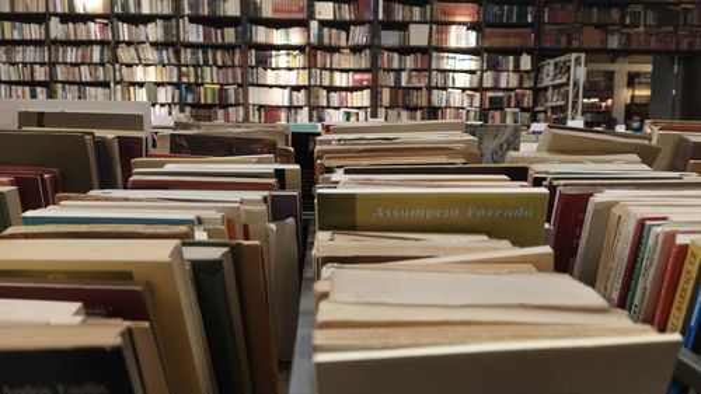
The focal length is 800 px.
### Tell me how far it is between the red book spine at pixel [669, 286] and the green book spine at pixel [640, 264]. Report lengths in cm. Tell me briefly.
About 5.7cm, straight-line.

